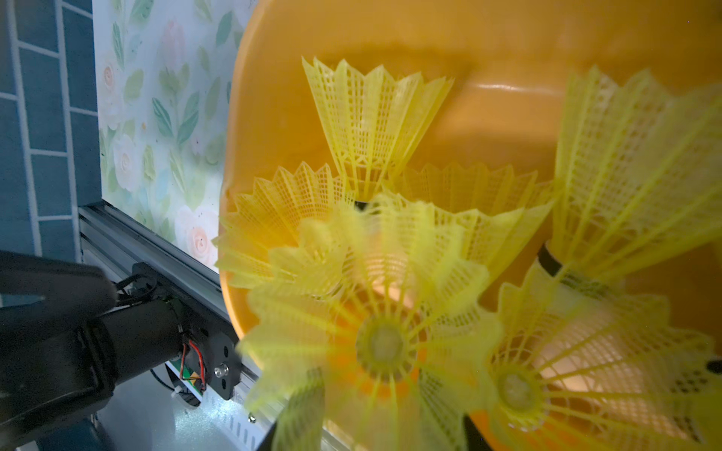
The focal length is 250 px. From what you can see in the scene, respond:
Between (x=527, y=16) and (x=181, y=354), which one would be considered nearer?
(x=527, y=16)

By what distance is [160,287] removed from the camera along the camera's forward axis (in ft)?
0.925

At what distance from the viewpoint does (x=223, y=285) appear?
128mm

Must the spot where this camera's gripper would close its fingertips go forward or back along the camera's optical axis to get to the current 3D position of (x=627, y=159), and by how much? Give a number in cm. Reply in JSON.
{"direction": "back", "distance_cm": 2.1}

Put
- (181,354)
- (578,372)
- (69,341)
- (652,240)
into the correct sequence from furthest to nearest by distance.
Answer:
(181,354) > (69,341) > (578,372) > (652,240)

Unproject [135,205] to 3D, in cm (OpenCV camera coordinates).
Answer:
(-28.6, -3.0, 31.8)

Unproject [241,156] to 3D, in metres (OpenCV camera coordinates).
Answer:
(-0.056, -0.032, 0.117)

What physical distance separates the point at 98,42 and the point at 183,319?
33.7 centimetres

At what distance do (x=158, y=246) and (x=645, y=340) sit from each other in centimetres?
40.0

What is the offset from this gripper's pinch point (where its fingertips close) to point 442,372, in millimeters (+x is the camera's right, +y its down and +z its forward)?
(26, -7, -11)

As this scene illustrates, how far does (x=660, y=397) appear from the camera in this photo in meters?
0.081

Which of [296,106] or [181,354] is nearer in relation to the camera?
[296,106]

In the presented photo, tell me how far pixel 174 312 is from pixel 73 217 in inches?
12.99

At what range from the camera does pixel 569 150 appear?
0.275 ft

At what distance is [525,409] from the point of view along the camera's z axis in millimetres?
110

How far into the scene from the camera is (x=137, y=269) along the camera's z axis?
1.021ft

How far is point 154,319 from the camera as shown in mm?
246

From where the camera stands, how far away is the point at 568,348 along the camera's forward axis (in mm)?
100

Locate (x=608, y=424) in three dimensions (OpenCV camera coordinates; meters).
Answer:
(0.088, 0.065, 0.090)

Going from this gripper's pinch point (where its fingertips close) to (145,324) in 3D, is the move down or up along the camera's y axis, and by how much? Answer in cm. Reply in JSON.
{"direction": "down", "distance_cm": 3.2}

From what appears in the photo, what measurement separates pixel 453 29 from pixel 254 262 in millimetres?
131

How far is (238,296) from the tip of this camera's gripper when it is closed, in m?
0.076

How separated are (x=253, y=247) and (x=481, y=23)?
0.135 metres

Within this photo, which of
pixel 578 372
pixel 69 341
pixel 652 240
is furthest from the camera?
pixel 69 341

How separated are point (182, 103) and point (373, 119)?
240 millimetres

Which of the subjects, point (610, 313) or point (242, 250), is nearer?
point (610, 313)

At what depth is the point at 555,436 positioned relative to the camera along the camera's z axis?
10.1cm
